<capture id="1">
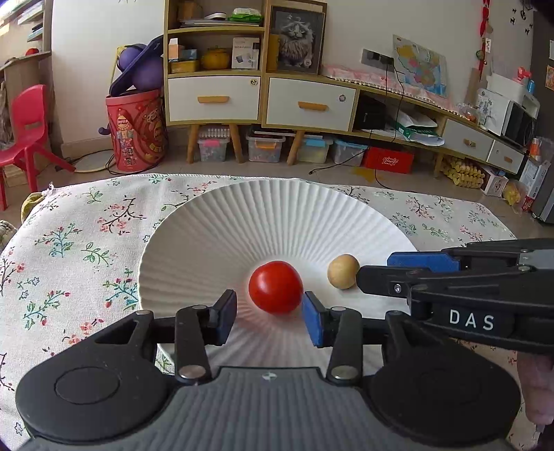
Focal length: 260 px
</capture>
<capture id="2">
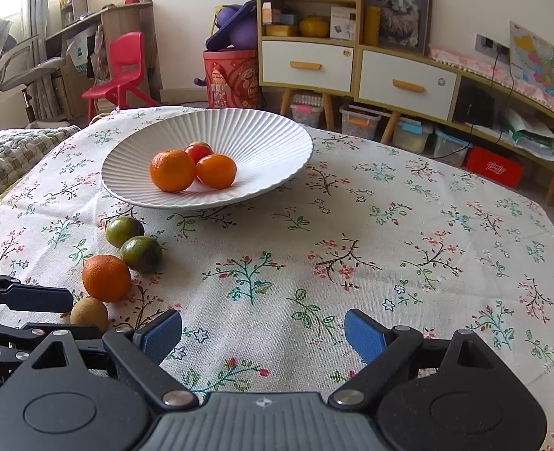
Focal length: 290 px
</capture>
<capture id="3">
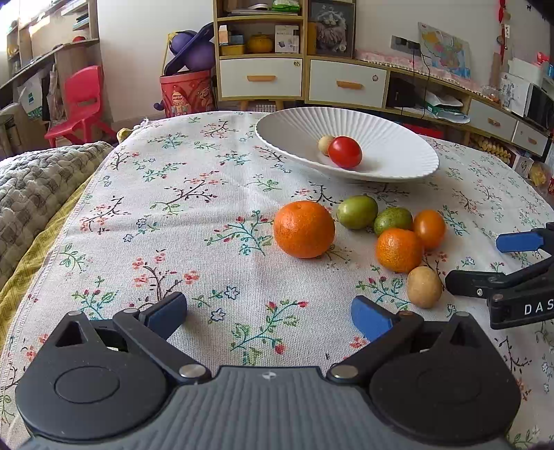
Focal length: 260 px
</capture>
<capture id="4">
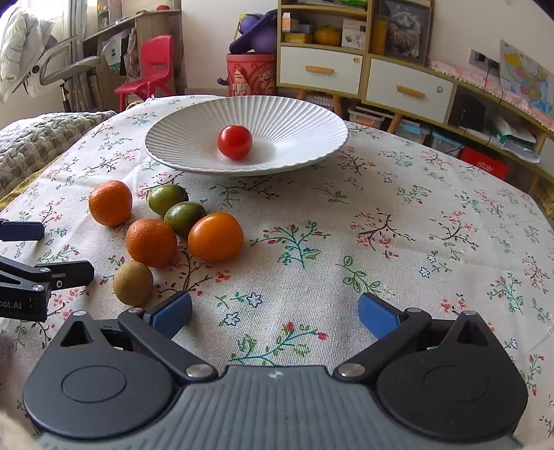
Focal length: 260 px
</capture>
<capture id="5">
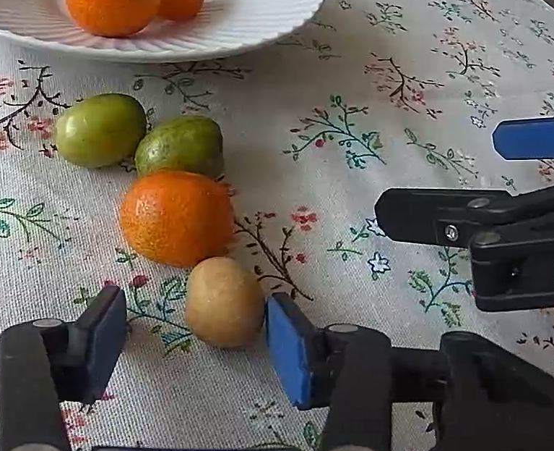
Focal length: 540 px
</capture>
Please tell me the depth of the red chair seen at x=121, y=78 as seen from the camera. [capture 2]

around 117.1cm

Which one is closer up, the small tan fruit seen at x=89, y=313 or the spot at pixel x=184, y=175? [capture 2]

the small tan fruit seen at x=89, y=313

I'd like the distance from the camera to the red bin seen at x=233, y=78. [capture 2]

around 112.0cm

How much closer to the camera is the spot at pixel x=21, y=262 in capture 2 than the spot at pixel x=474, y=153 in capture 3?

20.3cm

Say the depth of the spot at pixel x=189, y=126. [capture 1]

around 95.6cm

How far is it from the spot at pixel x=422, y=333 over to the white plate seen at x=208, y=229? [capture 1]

around 17.4cm

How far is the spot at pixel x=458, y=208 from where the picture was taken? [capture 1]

around 36.4cm

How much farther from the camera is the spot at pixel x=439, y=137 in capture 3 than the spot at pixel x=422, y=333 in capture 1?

105.2cm

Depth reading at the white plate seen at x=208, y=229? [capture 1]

around 20.8cm

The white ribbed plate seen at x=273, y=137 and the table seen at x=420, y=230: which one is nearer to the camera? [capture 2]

the table

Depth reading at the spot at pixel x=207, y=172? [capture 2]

around 24.9cm

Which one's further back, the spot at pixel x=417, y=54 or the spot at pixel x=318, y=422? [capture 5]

the spot at pixel x=417, y=54

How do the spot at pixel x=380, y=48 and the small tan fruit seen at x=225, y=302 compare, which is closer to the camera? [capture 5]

the small tan fruit seen at x=225, y=302

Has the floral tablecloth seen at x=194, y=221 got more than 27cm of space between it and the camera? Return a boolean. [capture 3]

false

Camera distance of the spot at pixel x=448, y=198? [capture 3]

around 24.1cm

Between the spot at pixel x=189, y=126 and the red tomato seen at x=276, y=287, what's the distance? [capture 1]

around 98.8cm

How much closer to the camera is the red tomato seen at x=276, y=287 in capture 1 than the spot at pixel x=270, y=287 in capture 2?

2.6cm

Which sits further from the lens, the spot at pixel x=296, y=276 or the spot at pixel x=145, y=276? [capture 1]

the spot at pixel x=296, y=276

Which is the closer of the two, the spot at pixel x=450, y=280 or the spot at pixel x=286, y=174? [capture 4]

the spot at pixel x=450, y=280

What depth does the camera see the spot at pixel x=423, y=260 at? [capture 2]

around 21.9cm

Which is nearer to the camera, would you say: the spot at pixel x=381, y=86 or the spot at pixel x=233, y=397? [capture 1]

the spot at pixel x=233, y=397

